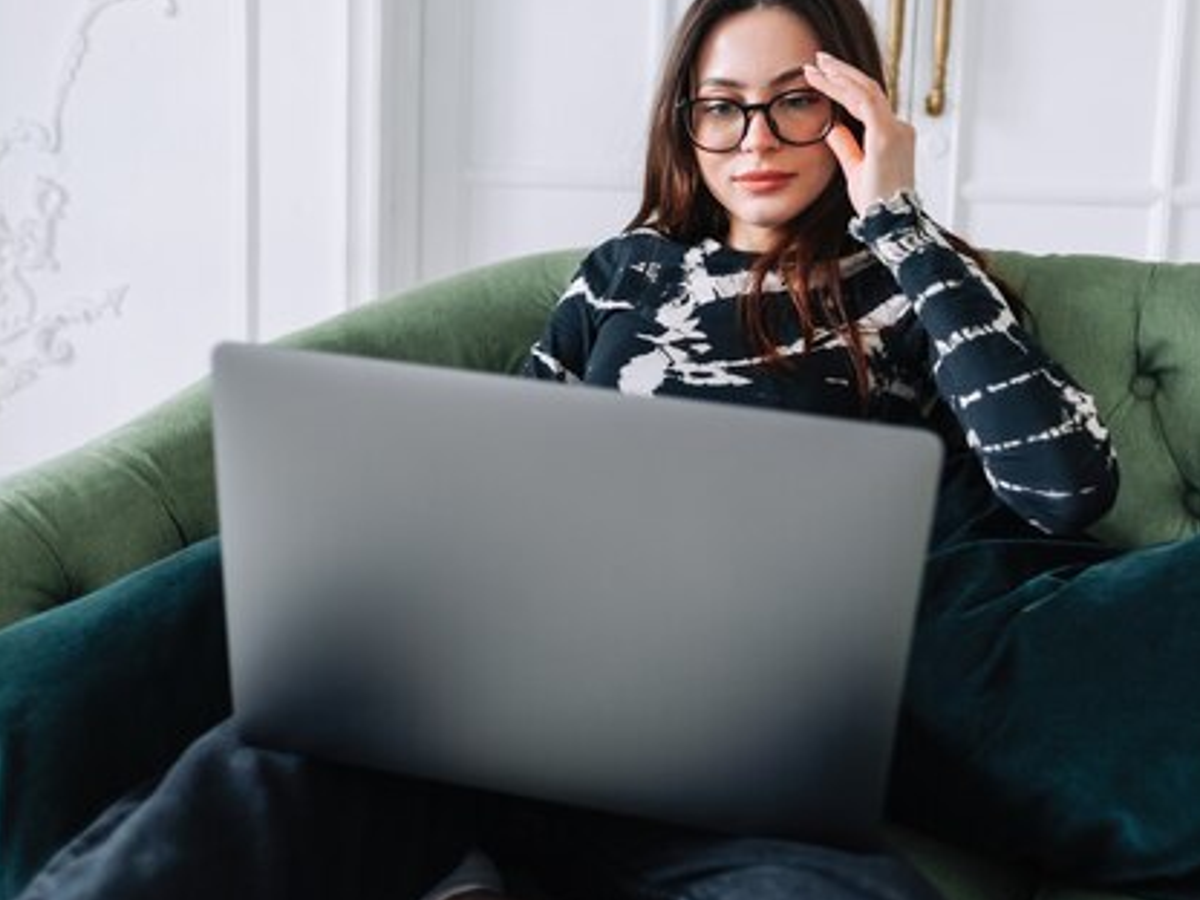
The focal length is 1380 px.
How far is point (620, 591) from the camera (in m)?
0.676
